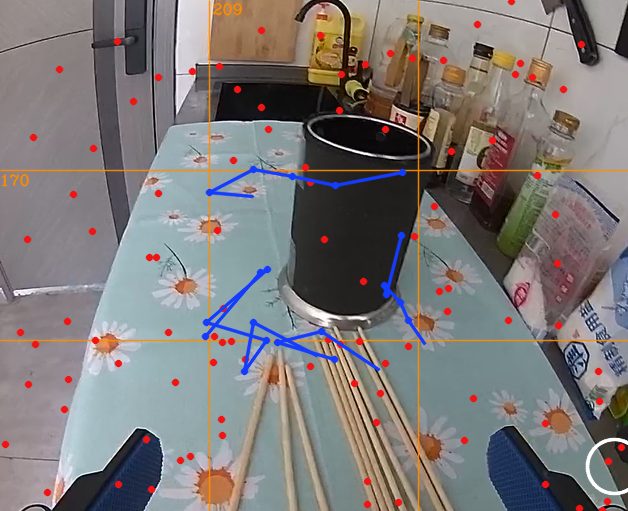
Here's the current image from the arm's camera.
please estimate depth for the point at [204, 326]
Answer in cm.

34.4 cm

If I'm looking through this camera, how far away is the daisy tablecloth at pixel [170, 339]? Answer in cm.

32.7 cm

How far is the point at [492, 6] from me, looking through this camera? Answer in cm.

56.5 cm

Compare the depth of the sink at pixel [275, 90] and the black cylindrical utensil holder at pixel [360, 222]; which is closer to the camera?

the black cylindrical utensil holder

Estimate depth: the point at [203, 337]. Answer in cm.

33.4 cm

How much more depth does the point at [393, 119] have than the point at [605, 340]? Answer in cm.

38.3 cm

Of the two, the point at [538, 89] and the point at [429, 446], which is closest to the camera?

the point at [429, 446]

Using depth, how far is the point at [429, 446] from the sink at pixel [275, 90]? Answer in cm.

110.4 cm

